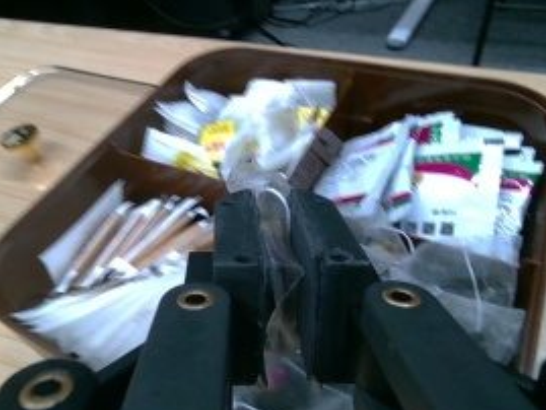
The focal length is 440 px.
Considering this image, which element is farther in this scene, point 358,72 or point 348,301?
point 358,72

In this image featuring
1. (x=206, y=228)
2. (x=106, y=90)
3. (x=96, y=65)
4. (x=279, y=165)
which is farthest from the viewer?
(x=96, y=65)

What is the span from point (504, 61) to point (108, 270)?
1.524 meters

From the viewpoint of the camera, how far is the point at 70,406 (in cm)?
5.1

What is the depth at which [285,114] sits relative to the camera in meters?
0.293

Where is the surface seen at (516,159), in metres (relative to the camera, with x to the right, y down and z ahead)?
(0.137, -0.026, 0.262)

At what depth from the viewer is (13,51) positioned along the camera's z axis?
21.11 inches

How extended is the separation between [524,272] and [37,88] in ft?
1.581

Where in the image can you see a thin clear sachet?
[281, 305]

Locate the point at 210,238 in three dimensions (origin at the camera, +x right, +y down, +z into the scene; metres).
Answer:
(-0.033, 0.018, 0.230)

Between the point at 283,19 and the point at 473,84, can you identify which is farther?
the point at 283,19

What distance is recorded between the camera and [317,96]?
1.053 ft

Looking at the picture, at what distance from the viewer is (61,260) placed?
24.7cm

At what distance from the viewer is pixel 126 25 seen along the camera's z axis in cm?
161.5

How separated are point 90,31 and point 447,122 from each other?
1.539 ft

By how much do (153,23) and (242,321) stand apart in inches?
69.13

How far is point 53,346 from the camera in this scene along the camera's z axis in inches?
7.83

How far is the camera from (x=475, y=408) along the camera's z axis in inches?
1.99
